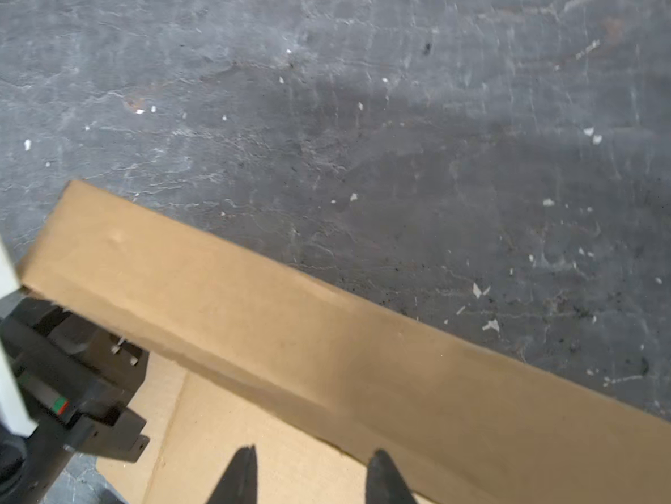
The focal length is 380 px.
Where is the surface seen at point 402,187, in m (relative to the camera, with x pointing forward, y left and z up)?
(0.296, -0.049, 0.046)

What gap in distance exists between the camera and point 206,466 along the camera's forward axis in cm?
29.0

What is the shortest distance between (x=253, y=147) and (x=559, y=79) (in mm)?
236

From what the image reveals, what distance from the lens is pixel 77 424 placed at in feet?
0.53

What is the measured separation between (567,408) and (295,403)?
3.23 inches

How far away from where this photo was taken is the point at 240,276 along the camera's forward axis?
5.43 inches

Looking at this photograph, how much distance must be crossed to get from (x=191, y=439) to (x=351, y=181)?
0.743 feet

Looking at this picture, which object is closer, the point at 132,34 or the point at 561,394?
the point at 561,394

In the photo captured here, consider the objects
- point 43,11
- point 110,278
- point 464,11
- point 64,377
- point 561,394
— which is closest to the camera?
point 561,394

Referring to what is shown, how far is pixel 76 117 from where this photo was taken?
1.157ft

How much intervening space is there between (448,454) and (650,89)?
0.949ft

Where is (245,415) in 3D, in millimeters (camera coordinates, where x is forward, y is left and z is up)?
(292, 71, -118)

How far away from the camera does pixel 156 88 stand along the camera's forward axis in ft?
1.12

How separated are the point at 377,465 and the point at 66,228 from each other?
0.484 ft

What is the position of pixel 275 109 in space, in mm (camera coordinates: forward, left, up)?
(319, 53, 113)

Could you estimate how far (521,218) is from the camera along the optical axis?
0.923 ft

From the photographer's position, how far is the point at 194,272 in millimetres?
140

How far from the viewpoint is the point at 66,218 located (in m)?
0.15

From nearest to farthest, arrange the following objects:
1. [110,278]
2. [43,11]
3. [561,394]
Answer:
[561,394]
[110,278]
[43,11]

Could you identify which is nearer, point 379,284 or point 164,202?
point 379,284

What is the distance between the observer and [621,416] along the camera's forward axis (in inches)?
4.57

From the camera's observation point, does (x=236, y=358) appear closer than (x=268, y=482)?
Yes

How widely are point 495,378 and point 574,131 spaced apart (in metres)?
0.23
